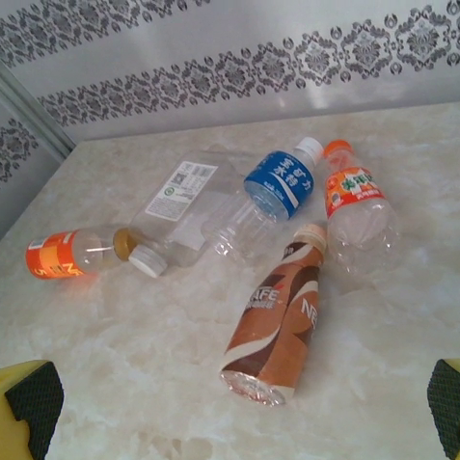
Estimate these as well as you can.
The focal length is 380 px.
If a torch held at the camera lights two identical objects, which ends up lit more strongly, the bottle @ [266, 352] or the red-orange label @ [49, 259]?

the bottle

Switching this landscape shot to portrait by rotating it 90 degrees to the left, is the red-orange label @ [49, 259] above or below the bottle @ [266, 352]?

below

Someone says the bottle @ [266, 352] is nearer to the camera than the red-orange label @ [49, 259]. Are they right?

yes

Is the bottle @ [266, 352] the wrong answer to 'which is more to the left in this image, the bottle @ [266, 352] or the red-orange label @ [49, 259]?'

yes

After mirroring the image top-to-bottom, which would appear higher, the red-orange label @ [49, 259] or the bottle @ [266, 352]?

the bottle

